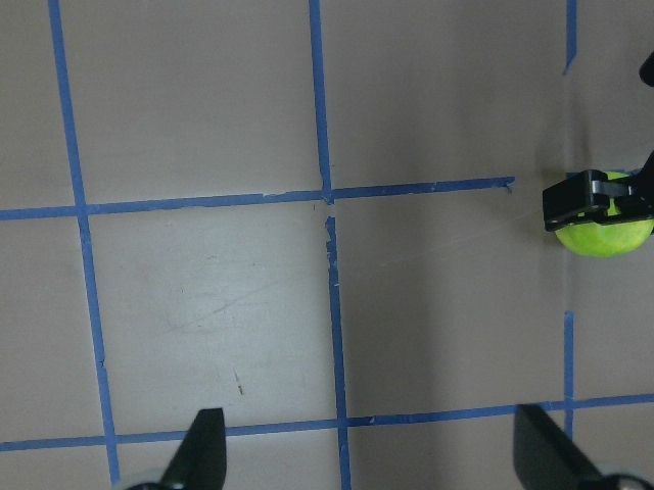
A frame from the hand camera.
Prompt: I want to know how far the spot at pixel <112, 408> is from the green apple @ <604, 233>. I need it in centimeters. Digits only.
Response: 50.1

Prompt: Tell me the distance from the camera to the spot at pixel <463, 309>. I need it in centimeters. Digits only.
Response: 48.3

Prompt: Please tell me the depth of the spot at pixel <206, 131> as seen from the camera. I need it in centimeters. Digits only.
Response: 45.2

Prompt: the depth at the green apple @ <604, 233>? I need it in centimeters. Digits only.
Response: 41.2

